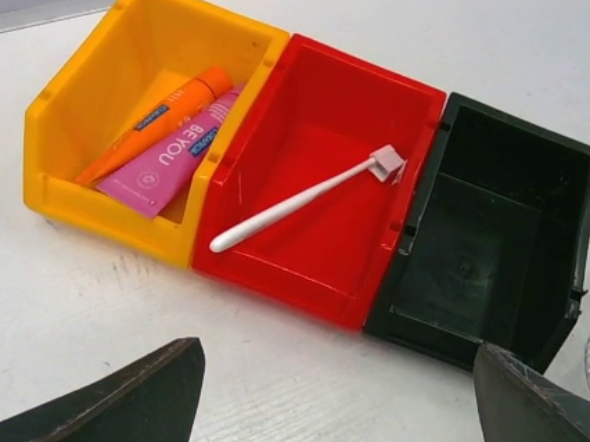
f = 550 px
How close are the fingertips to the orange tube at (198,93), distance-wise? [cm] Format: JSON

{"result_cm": 33.5}

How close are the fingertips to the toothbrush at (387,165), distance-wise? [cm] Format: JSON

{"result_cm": 31.0}

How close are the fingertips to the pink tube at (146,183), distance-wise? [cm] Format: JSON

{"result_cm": 27.1}

